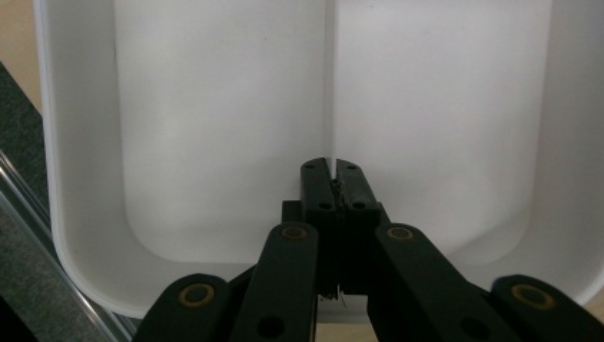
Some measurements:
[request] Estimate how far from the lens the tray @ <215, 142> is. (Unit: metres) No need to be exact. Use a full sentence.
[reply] From where the picture was taken, the tray @ <215, 142> is about 0.12 m away.
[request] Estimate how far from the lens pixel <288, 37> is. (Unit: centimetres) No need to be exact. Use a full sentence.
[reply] The camera sees pixel <288, 37> at a depth of 12 cm.
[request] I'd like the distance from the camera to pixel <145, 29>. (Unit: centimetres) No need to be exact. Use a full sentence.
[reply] Pixel <145, 29> is at a depth of 11 cm.
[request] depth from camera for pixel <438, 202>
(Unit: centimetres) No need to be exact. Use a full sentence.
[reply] Measured from the camera, pixel <438, 202> is 13 cm away.
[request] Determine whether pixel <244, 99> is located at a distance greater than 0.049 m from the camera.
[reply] yep
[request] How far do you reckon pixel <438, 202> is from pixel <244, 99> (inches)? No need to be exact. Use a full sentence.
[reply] Pixel <244, 99> lies at a distance from pixel <438, 202> of about 4 in.
